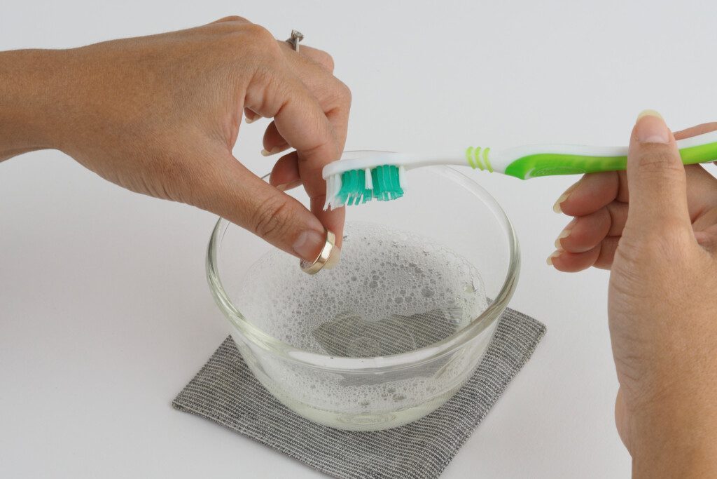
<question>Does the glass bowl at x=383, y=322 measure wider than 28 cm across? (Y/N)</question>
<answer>N</answer>
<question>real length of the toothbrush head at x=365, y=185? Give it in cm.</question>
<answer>The true length of the toothbrush head at x=365, y=185, not its pixel size, is 3.1 cm.</answer>
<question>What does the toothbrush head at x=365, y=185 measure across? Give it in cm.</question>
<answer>The real-world width of the toothbrush head at x=365, y=185 is close to 1.2 cm.</answer>
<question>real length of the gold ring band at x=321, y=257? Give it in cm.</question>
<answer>The length of the gold ring band at x=321, y=257 is about 1.8 cm.</answer>
